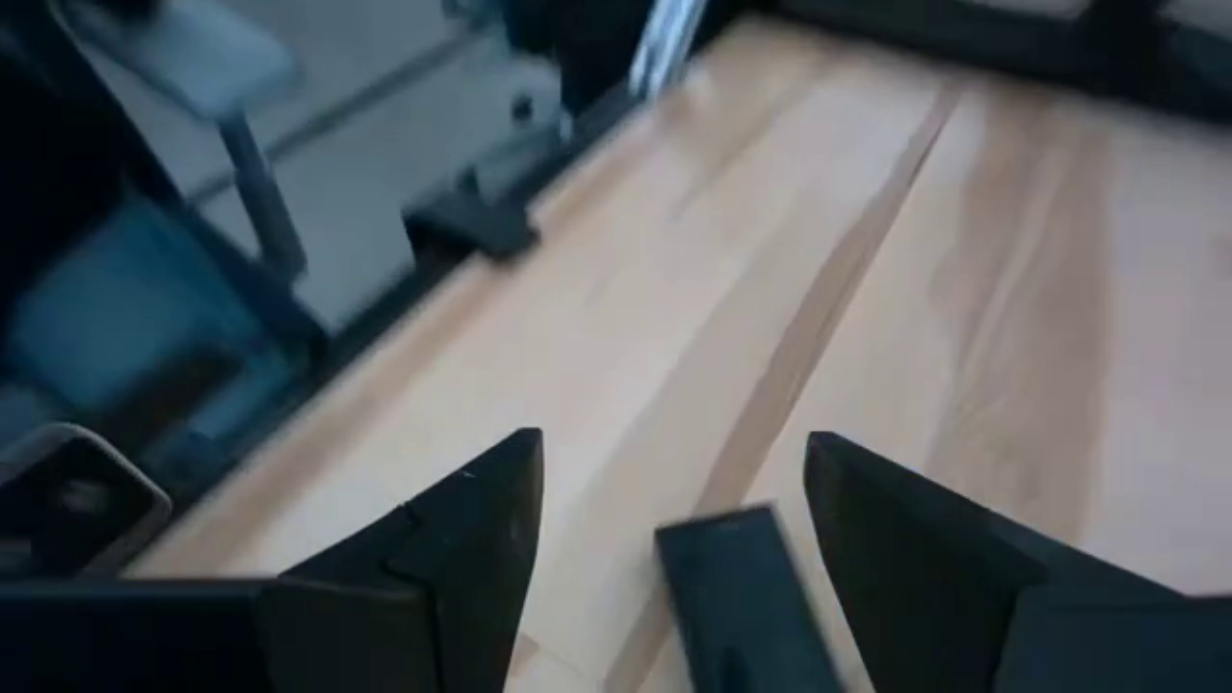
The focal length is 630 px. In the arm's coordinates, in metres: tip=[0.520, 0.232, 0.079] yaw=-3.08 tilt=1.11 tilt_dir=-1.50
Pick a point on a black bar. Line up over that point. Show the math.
Black bar: pixel (742, 597)
Where the gripper would land: (657, 620)
Gap right in the image ≈ 0.020 m
Gap up in the image ≈ 0.000 m
Image right, in the arm's axes = (cos(yaw), sin(yaw)) = (cos(-3.08), sin(-3.08)) = (-0.998, -0.062)
Image up, in the arm's axes = (-sin(yaw), cos(yaw)) = (0.062, -0.998)
Move = gap right · image right + gap up · image up = 0.020 · (-0.998, -0.062) + 0.000 · (0.062, -0.998) = (-0.020, -0.001) m
New position = tip + move = (0.520, 0.232) + (-0.020, -0.001) = (0.500, 0.231) m
Distance to move = √((-0.020)² + (-0.001)²) = 0.02002 m
Lined up already (within 0.02 m)? 0.02002 ≥ 0.02, so no
